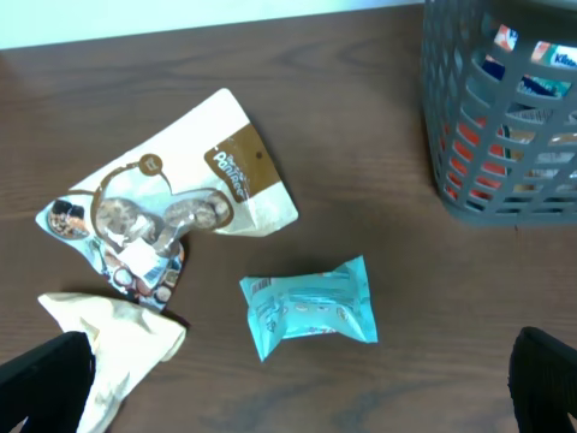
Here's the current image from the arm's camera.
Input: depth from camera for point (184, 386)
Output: It's roughly 365 mm from the lens.
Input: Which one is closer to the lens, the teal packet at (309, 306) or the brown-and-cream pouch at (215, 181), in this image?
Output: The teal packet is closer to the camera.
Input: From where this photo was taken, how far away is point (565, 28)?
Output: I'd say 178 mm.
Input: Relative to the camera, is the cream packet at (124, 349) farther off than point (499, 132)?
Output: yes
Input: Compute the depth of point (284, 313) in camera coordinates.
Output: About 351 mm.
